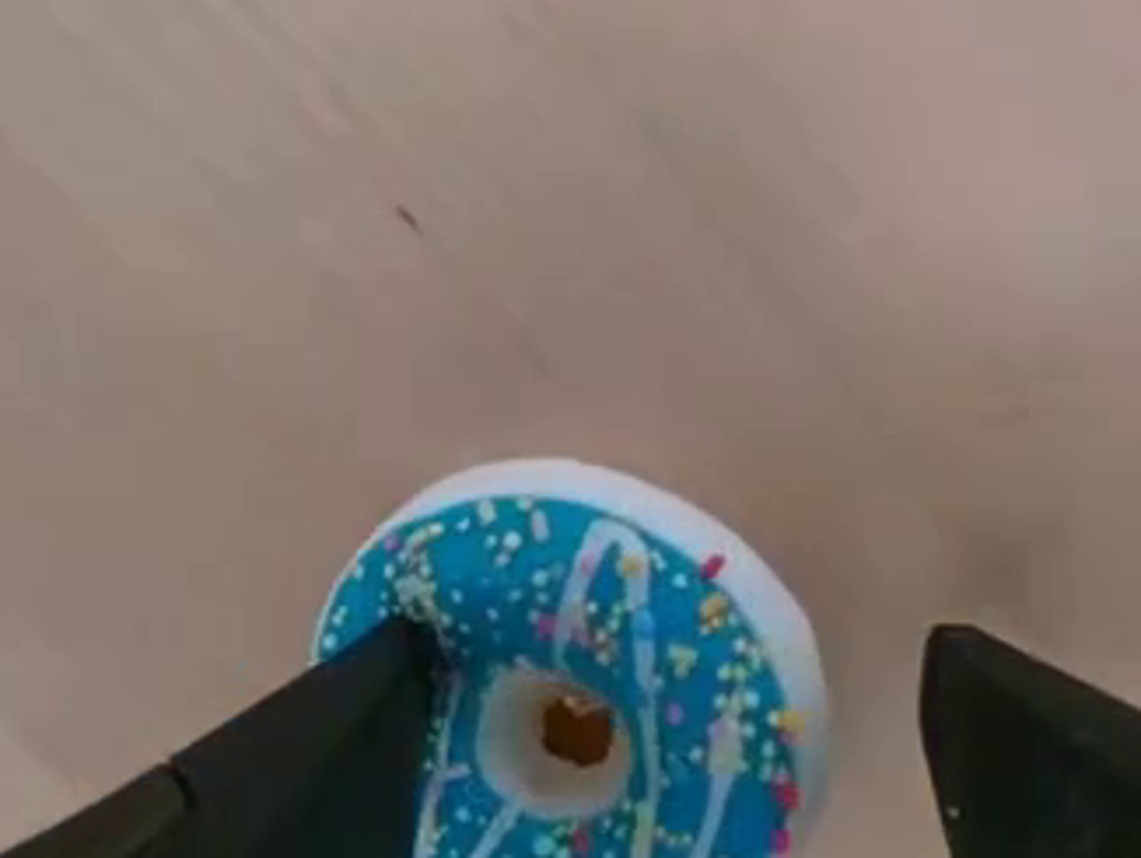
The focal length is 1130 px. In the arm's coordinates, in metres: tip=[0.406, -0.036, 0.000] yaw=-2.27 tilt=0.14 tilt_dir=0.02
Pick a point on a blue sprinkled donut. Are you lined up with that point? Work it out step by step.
Blue sprinkled donut: pixel (572, 723)
Going straight down, the gripper lands at: (685, 699)
Offset right in the picture ≈ -0.011 m
Offset up in the picture ≈ -0.001 m
Picture right, in the arm's axes = (cos(yaw), sin(yaw)) = (cos(-2.27), sin(-2.27)) = (-0.644, -0.765)
Picture up, in the arm's axes = (-sin(yaw), cos(yaw)) = (0.765, -0.644)
Move = offset right × picture right + offset up × picture up = -0.011 × (-0.644, -0.765) + (-0.001) × (0.765, -0.644) = (0.006, 0.009) m
Goal = tip + move = (0.406, -0.036) + (0.006, 0.009) = (0.412, -0.027) m
Distance to move = √(0.006² + 0.009²) = 0.011 m
Lined up (within 0.02 m)? 0.011 < 0.02, so yes
